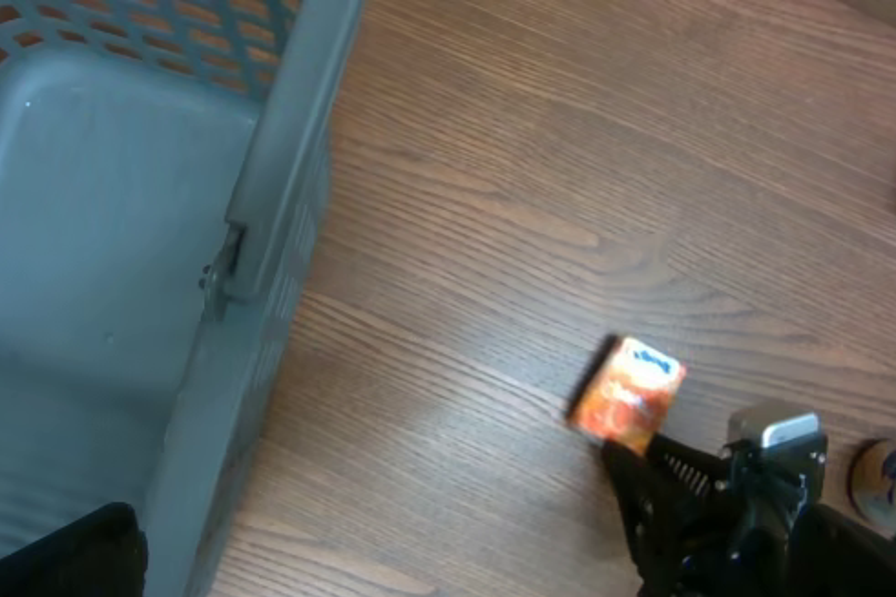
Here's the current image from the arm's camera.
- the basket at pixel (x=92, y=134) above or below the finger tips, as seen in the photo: above
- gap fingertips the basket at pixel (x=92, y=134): 42.7 centimeters
